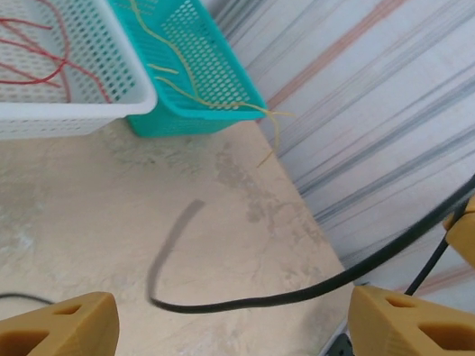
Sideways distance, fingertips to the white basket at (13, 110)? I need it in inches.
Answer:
left by 7.1 inches
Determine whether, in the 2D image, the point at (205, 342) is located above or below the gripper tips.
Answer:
below
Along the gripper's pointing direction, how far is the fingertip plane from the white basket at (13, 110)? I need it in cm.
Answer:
21.2 centimetres
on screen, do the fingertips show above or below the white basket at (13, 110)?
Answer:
below
